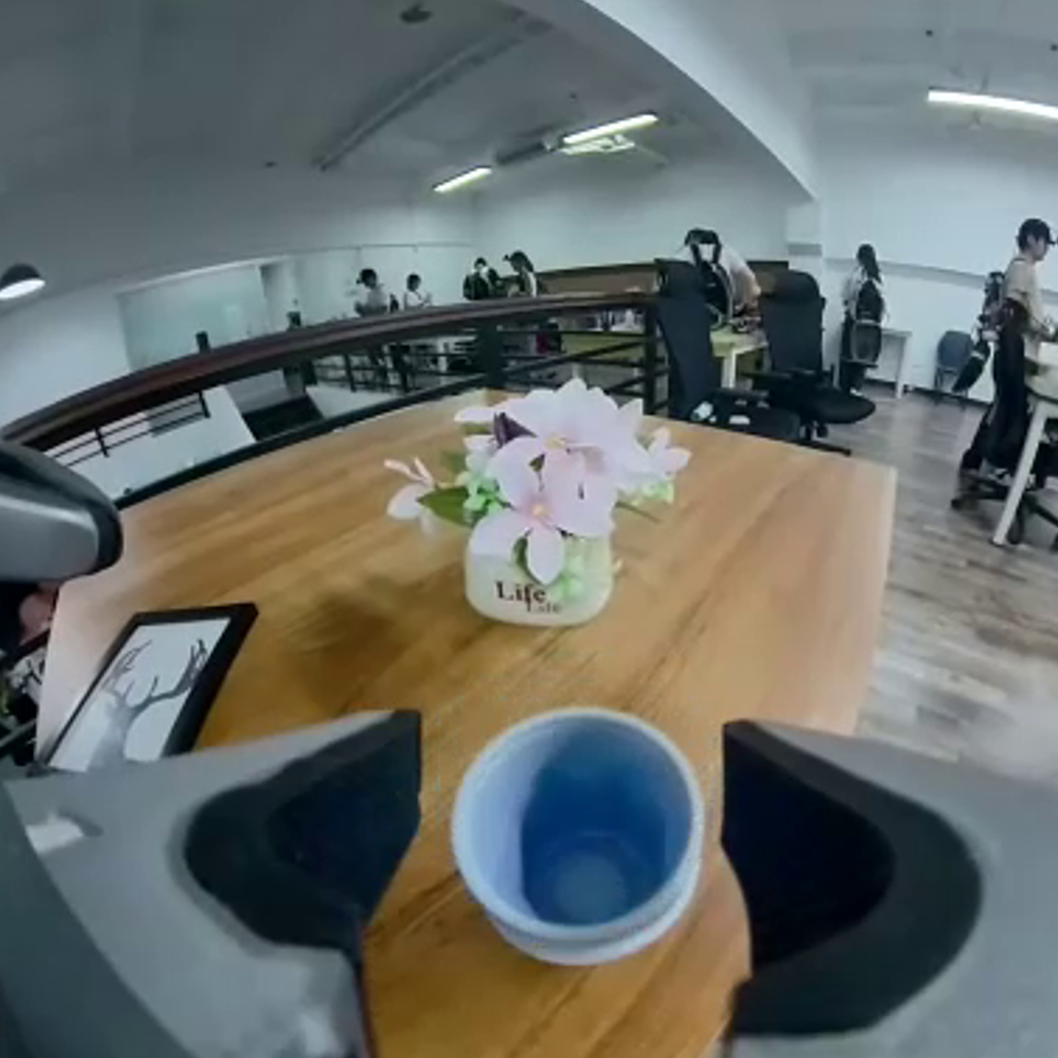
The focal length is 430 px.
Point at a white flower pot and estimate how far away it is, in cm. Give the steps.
Position in the image: (500, 590)
Edge pixels: (466, 591), (609, 579)
Span in the image = √((609 - 466)² + (591 - 579)²) = 144 px
Real span ≈ 11.6 cm
Distance = focal length · real span / span in the image = 430 · 11.6 / 144 = 34.6 cm
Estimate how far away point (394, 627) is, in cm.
34.3
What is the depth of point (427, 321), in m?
1.071
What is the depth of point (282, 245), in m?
4.215
